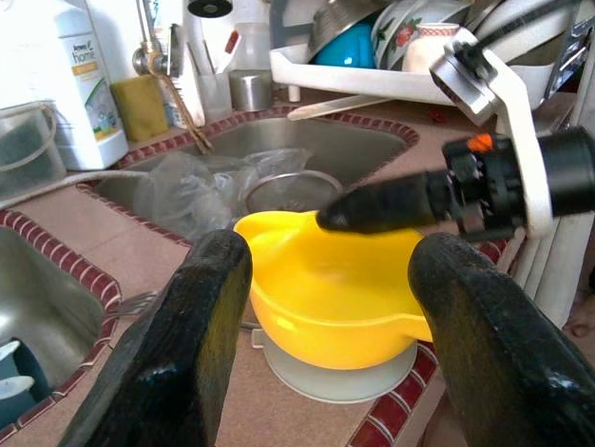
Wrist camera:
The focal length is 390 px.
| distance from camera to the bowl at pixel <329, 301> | 0.249 m |
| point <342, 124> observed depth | 0.661 m |
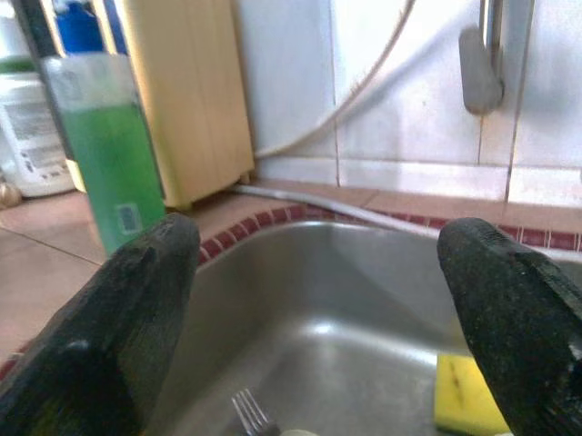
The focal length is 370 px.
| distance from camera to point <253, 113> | 0.492 m |
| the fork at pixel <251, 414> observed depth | 0.336 m |
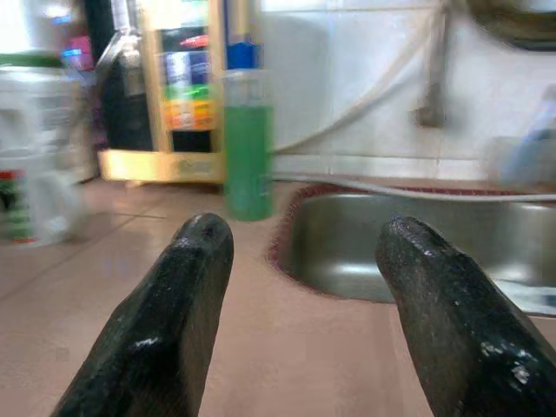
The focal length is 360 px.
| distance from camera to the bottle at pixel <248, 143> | 0.388 m |
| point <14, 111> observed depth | 0.485 m |
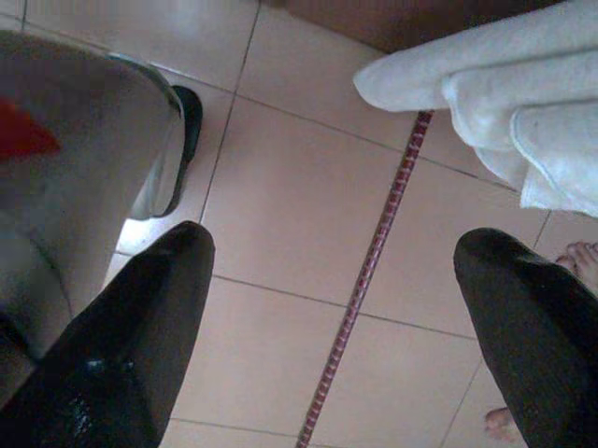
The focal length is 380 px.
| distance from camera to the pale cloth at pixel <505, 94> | 0.209 m |
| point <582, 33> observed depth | 0.164 m |
